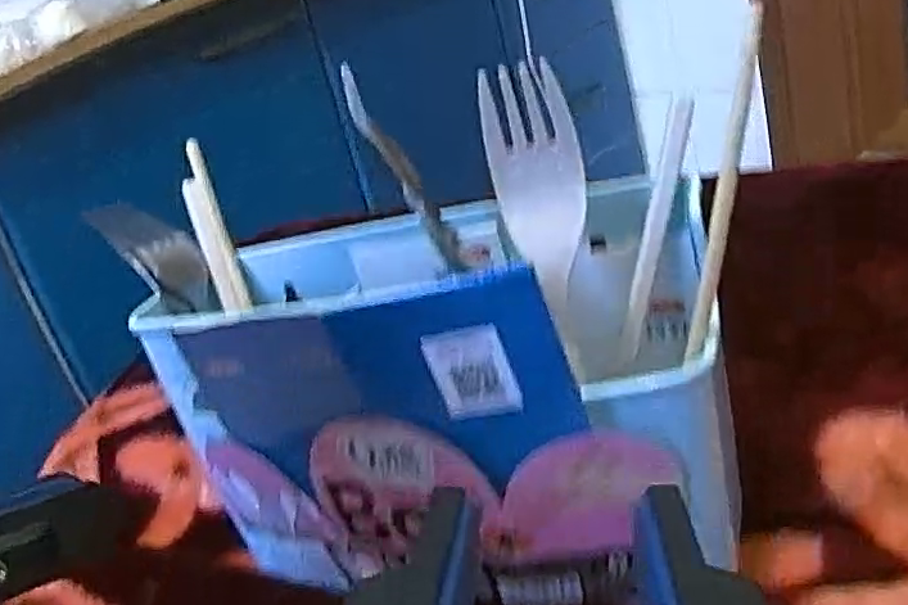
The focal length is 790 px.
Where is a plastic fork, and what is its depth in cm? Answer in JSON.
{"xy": [536, 168], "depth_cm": 21.4}
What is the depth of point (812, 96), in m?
1.404
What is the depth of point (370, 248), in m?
0.272
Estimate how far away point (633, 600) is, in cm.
23.4
